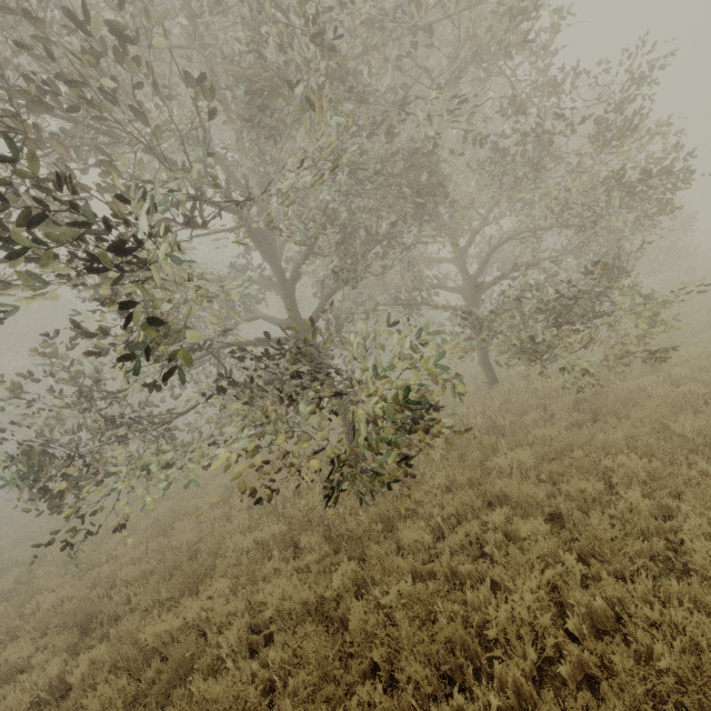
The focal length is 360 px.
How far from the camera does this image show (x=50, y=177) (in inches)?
151

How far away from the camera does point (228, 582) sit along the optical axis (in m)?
6.29

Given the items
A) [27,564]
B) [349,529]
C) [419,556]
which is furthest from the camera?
[27,564]

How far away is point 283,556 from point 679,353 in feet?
35.2

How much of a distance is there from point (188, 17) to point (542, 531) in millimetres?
10502

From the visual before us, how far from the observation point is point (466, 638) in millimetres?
3732

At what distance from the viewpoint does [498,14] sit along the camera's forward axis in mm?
6148

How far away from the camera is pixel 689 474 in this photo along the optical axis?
511cm

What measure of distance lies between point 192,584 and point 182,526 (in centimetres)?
399

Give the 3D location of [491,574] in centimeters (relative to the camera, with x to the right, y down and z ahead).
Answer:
(177, 285, 462)

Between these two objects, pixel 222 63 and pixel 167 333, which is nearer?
pixel 167 333

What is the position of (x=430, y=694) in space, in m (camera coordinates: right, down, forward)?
(0.77, 3.49, 3.65)

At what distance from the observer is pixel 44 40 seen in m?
3.85

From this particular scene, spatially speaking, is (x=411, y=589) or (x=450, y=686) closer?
(x=450, y=686)

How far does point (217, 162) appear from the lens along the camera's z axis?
13.3 ft

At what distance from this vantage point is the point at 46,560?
1198 cm

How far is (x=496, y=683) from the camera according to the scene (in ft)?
11.1

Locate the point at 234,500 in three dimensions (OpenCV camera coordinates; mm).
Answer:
(-3539, 4257, 10438)

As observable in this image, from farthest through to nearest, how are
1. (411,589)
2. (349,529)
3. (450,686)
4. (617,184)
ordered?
1. (617,184)
2. (349,529)
3. (411,589)
4. (450,686)

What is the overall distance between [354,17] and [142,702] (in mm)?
11782

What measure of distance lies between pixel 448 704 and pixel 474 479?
11.9ft

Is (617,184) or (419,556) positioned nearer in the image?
(419,556)
